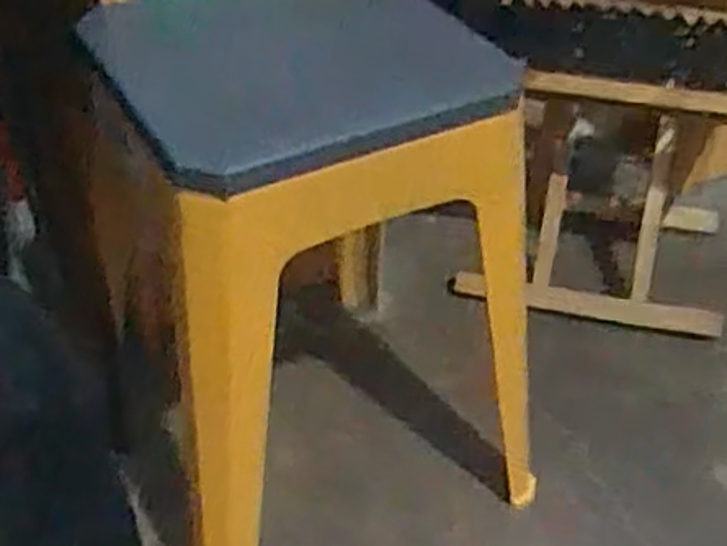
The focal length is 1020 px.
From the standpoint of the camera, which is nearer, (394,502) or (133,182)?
(133,182)

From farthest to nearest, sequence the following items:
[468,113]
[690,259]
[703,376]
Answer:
[690,259] > [703,376] > [468,113]

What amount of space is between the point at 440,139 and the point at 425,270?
64.1 centimetres

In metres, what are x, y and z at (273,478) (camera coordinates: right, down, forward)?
(-0.093, 0.212, 1.054)

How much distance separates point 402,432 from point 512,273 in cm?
29.2

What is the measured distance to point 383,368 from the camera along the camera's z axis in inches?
47.15

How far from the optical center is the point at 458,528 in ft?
3.370

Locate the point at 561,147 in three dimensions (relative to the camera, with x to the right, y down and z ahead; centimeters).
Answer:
(28.0, -17.7, 146.1)

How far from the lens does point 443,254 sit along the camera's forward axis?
1.366 m

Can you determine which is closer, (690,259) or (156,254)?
(156,254)

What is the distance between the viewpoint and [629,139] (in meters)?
1.408

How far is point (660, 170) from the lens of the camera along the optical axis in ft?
4.161

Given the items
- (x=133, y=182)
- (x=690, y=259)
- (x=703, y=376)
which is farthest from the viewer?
(x=690, y=259)

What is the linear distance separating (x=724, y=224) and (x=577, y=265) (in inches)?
8.06

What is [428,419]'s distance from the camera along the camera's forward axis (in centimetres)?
114.2

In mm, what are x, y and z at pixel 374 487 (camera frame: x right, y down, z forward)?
(12, 221, 1053)

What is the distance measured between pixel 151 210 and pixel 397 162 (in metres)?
0.238

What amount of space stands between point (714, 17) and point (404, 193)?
642 mm

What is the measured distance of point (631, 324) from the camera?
4.128ft

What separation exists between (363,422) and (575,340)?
28.6 cm

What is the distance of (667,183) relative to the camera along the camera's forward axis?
50.51 inches

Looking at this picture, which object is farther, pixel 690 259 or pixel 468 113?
pixel 690 259

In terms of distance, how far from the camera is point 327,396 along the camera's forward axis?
1151 millimetres
